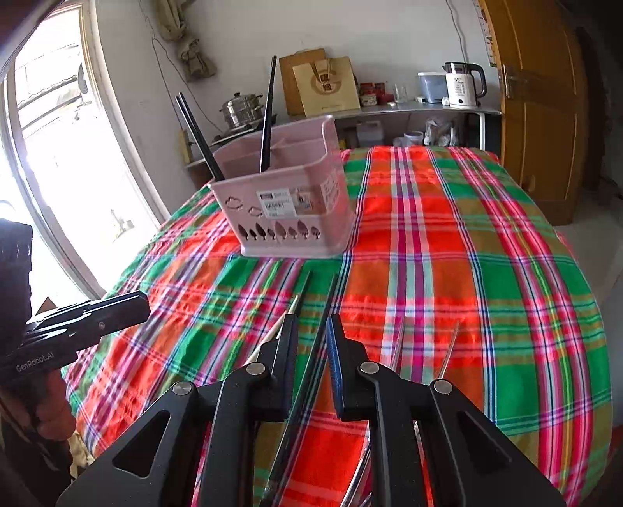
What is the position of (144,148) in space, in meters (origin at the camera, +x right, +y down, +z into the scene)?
(-0.963, -0.660, 1.040)

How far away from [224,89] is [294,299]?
180.2cm

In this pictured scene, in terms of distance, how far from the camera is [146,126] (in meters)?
1.01

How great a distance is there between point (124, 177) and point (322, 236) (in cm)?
150.2

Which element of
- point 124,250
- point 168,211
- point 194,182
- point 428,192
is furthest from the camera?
point 124,250

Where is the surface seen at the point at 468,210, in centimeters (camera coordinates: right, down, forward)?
(21.3, -6.9, 26.5)

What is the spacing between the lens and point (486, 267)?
7.56 inches

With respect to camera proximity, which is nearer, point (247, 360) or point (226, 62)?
point (247, 360)

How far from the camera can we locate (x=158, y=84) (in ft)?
3.18

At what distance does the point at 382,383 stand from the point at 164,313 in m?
0.30

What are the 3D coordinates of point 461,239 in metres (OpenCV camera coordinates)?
(0.170, -0.025, 0.230)

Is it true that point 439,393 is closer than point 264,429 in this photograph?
Yes

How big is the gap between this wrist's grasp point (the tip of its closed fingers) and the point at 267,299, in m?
0.12

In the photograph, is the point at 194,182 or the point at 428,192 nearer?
the point at 428,192

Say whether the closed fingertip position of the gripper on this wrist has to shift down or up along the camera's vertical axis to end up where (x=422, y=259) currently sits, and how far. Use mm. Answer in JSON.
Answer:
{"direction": "up", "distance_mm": 39}

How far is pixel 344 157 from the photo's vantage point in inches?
19.73

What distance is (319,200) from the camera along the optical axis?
0.749 ft

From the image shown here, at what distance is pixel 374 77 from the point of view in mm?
1111

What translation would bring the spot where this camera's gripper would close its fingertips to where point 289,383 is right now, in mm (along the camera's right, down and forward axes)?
(-8, 6, -53)

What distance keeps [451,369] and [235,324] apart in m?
0.20

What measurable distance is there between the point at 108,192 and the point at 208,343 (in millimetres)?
3424

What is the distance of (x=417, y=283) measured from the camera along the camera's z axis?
20.8cm

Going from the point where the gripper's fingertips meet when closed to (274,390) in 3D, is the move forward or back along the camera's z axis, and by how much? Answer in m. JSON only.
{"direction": "back", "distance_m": 0.058}

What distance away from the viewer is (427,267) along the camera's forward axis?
21.6 cm

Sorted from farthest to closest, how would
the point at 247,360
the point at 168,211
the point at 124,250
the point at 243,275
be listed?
the point at 124,250, the point at 168,211, the point at 243,275, the point at 247,360

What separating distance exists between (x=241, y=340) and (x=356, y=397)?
6.66 inches

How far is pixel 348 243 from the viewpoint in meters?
0.28
